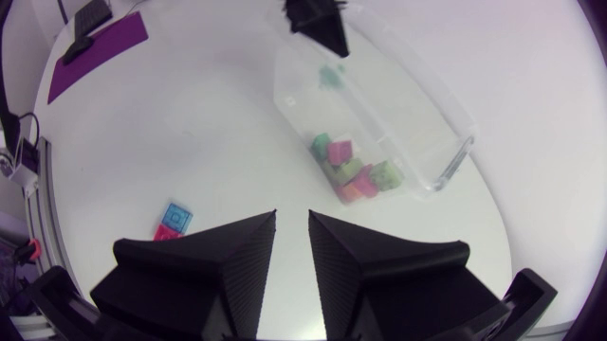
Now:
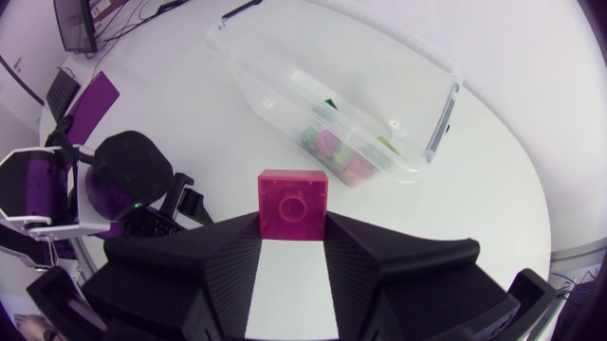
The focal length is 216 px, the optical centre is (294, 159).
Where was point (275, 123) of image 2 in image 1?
[292, 120]
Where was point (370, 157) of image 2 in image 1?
[393, 165]
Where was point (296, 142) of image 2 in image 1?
[305, 145]
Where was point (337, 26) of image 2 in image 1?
[381, 54]
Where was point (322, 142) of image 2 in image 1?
[337, 149]
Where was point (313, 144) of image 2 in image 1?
[324, 150]
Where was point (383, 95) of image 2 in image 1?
[399, 130]
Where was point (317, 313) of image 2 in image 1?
[273, 321]
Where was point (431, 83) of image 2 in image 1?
[447, 131]
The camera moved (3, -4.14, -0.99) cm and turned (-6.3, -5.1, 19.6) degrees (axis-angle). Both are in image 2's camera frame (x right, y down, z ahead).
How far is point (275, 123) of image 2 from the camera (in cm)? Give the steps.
Match in image 1: (292, 120)
Lens distortion: small
Corrected for the turn = (292, 120) rotated by (6.3, 5.1, -19.6) degrees = (294, 95)
Shift in y = 95 − 123 = -28 px
Pixels from centre = 95 − 159 = -64 px
Depth = (focal length × move down − pixels from centre × move ahead) ÷ shift = (216 × (-4.14) − (-64) × (-0.99)) ÷ (-28) = (-894.24 − 63.36) ÷ (-28) = -957.6 ÷ (-28) = 34.2 cm
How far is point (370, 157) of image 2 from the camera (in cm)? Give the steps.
Match in image 1: (393, 165)
Lens distortion: too large to triangulate
Depth ≈ 16.7 cm
